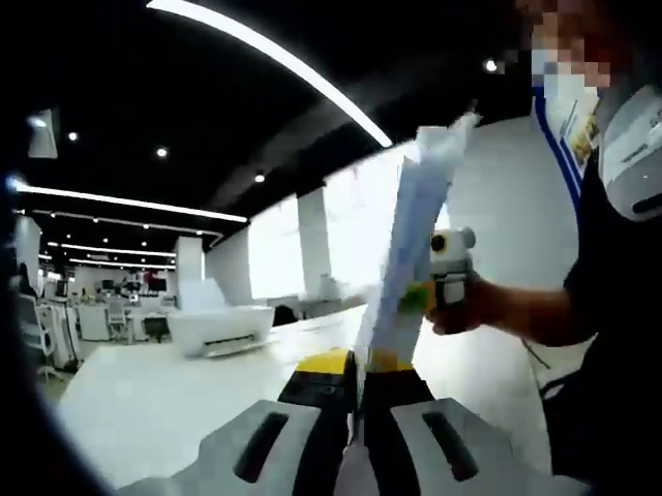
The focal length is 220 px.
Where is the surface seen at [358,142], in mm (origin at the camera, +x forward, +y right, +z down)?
(3044, 119, -1617)

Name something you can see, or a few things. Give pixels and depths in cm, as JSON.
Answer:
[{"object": "printer", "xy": [220, 329], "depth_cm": 65.8}]

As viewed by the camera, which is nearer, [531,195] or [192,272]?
[531,195]

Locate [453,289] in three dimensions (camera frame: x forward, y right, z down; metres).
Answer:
(0.216, 0.112, 0.045)

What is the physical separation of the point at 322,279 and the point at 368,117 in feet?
6.51

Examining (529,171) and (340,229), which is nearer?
(529,171)

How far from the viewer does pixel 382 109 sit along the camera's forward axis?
2400mm

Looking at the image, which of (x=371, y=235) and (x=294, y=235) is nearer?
(x=371, y=235)

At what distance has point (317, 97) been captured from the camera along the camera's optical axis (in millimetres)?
2114

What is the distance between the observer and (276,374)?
448 mm

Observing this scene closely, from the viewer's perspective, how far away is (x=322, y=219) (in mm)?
3444

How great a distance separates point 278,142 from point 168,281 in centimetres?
491.4

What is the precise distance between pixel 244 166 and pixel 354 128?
1862 mm

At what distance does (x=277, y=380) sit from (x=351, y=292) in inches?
93.44

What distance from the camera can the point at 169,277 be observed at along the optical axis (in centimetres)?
442.7

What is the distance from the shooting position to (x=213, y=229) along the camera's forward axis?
5072mm

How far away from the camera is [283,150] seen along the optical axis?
296.7cm

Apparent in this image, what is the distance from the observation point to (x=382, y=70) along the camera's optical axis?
179.3 cm
